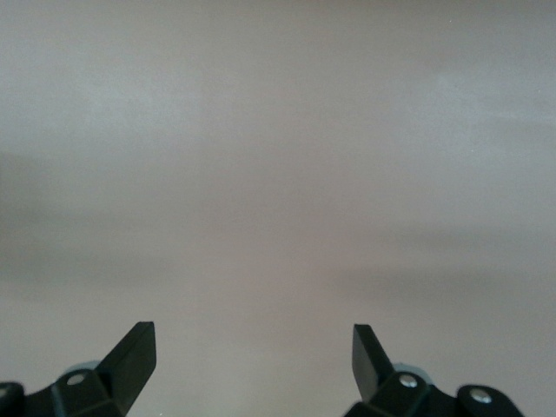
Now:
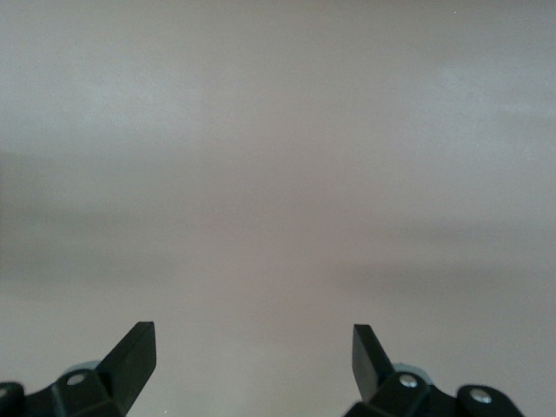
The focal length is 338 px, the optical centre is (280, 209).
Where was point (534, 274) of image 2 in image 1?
[527, 277]
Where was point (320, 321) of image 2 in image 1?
[316, 323]
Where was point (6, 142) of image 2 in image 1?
[6, 144]
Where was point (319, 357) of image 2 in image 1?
[315, 359]
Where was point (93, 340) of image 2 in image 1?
[90, 341]
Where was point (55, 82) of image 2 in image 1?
[55, 84]
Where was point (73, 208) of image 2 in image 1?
[72, 209]
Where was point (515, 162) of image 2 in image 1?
[509, 168]
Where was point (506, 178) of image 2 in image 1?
[499, 183]
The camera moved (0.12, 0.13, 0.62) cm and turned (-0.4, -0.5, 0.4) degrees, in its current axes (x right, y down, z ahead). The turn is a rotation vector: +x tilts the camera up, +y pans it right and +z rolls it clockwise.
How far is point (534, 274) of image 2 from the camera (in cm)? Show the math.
In image 1: (527, 277)
Lens distortion: small
With the camera's turn undone = (527, 277) rotated by (0.4, 0.5, -0.4) degrees = (532, 273)
Parallax in x = 532 − 534 = -2 px, too small to triangulate
Depth by eye ≈ 51.8 cm
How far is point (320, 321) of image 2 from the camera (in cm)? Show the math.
In image 1: (316, 323)
Lens distortion: small
With the camera's turn undone = (316, 323) rotated by (0.4, 0.5, -0.4) degrees = (320, 320)
Parallax in y = 320 − 321 = -1 px, too small to triangulate
Depth by eye ≈ 54.9 cm
